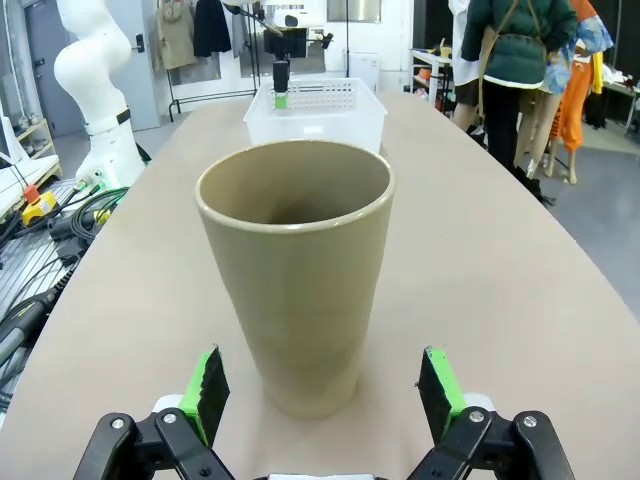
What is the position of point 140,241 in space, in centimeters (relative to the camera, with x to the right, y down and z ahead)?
(-21.3, -1.3, 39.1)

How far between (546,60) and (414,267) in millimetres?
1834

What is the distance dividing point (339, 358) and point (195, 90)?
3.998 m

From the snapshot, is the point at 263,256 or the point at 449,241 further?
the point at 449,241

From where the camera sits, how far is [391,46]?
3.296 m

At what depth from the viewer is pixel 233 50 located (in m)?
3.223

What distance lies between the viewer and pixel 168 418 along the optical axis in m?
0.087

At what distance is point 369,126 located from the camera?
503 mm

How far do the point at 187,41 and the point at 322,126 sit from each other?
11.482 ft

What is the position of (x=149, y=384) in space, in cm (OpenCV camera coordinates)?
(-13.1, 10.1, 24.2)

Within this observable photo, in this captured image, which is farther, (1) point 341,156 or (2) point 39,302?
(2) point 39,302

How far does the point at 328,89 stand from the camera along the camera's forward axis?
0.723m

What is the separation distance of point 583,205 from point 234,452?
8.967ft

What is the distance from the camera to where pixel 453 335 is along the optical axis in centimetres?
27.3

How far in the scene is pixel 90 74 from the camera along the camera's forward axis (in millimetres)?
584

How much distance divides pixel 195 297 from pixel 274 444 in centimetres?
16.0

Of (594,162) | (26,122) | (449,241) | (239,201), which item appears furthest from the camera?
(594,162)

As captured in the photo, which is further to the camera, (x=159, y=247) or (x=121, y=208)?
(x=121, y=208)

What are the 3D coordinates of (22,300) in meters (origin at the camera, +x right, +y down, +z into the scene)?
(-0.554, 0.089, 0.505)

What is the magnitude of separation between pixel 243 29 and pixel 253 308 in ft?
12.352

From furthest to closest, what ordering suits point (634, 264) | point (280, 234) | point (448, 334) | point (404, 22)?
point (404, 22) > point (634, 264) > point (448, 334) > point (280, 234)

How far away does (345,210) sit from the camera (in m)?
0.196

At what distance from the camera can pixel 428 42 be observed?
3374mm
